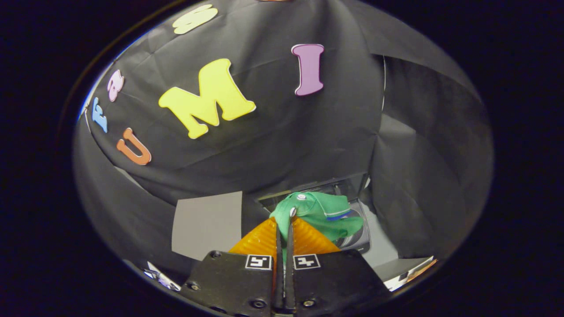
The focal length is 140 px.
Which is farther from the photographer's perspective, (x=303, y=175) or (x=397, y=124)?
(x=303, y=175)

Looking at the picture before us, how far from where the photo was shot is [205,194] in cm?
102.4

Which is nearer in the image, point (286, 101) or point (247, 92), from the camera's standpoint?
point (247, 92)

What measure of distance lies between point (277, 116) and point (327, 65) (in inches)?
13.82

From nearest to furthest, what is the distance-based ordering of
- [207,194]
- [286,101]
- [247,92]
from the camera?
[247,92]
[286,101]
[207,194]

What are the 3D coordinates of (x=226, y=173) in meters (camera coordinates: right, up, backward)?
(-0.392, -0.094, -0.877)

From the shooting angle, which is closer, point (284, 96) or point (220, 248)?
point (220, 248)

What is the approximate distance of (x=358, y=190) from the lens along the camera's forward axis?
19.11 inches

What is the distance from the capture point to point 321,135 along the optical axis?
812 mm

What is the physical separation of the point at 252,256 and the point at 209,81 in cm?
56.0

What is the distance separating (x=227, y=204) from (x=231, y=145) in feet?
1.223

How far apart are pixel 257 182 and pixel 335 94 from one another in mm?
889

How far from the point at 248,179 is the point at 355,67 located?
3.396ft

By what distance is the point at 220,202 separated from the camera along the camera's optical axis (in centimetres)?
44.1

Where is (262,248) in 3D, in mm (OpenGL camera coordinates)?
(-16, -69, -78)

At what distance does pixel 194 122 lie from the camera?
501 millimetres

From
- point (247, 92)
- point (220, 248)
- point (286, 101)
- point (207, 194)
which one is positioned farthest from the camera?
point (207, 194)

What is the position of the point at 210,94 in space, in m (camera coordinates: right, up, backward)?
(-0.283, 0.286, -0.421)

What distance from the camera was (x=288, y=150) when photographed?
2.817ft

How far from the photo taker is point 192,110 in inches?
17.67

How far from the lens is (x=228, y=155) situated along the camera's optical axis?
74.2cm

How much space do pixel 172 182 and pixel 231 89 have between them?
0.883 meters

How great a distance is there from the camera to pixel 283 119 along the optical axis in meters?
0.643
